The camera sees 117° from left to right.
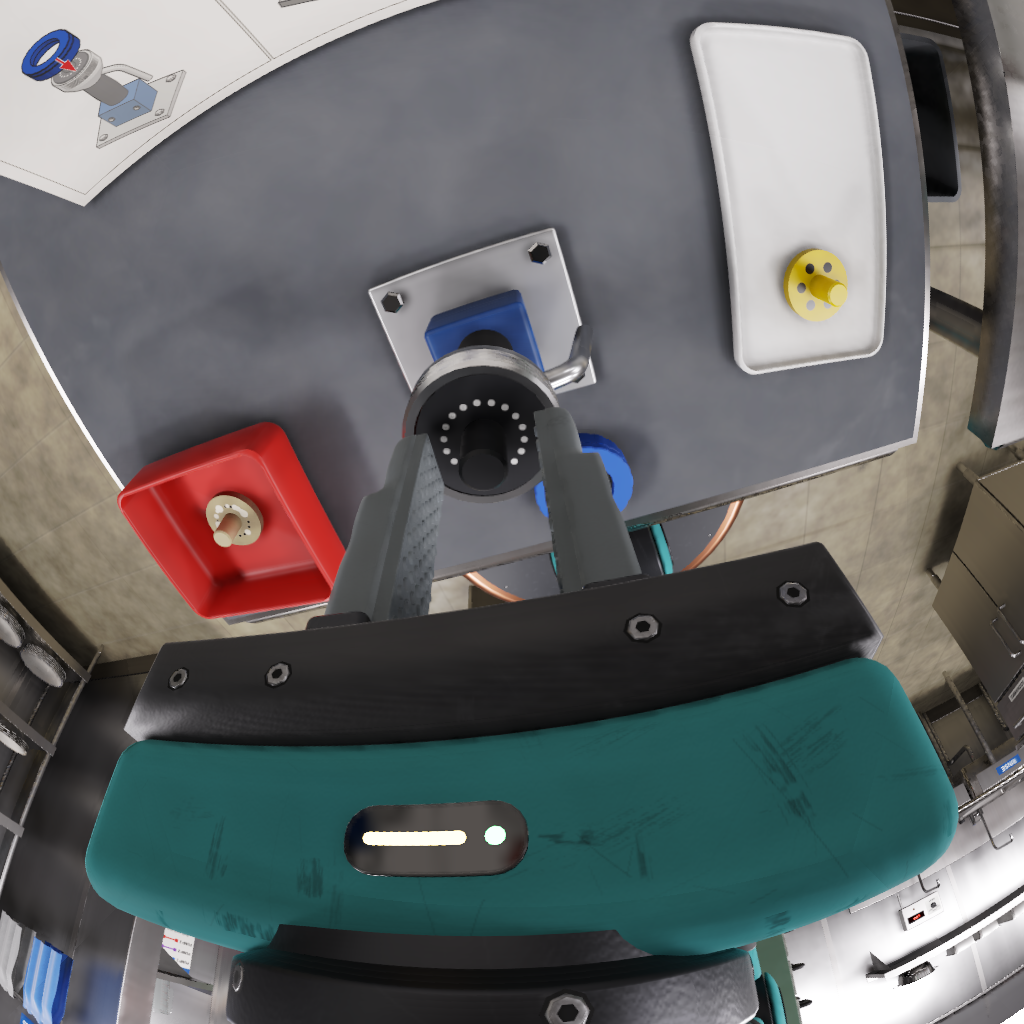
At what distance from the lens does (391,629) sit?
0.221 feet

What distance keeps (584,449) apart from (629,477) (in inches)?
1.36

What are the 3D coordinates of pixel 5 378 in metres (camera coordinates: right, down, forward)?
(-1.641, -0.432, 0.993)

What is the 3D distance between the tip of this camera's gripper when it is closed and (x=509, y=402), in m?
0.016

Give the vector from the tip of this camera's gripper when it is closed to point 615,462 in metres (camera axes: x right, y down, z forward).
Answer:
(0.067, -0.010, 0.135)

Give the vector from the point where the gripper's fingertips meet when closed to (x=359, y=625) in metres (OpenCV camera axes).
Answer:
(-0.014, 0.035, -0.082)

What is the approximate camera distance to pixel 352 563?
102 mm

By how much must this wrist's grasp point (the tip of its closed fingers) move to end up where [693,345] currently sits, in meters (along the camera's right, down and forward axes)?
(0.110, -0.075, 0.110)

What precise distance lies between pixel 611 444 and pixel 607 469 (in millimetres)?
16

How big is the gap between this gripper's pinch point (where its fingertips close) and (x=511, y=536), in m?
0.191

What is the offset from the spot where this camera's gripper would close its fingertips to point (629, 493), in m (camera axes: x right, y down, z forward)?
(0.079, 0.008, 0.148)

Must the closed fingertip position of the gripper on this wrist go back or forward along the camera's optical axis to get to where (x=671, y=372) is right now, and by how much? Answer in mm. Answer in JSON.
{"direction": "forward", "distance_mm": 120}

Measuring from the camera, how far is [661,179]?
207mm

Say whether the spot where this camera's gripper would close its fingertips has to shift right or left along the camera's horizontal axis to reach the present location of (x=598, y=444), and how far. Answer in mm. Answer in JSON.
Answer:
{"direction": "right", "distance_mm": 57}

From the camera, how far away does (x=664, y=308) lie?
24.9 centimetres

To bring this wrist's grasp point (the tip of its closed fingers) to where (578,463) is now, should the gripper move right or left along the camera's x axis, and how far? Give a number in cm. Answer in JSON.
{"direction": "right", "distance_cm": 2.3}

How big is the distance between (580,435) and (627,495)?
47 mm

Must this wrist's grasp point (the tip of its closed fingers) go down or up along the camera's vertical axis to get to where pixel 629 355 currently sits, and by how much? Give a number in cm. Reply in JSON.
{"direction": "up", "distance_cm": 6.8}

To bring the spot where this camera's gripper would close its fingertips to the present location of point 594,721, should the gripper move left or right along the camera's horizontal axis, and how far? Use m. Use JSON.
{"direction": "right", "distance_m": 0.017}

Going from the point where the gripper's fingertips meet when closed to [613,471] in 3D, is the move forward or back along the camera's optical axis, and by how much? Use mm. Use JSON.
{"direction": "forward", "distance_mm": 138}
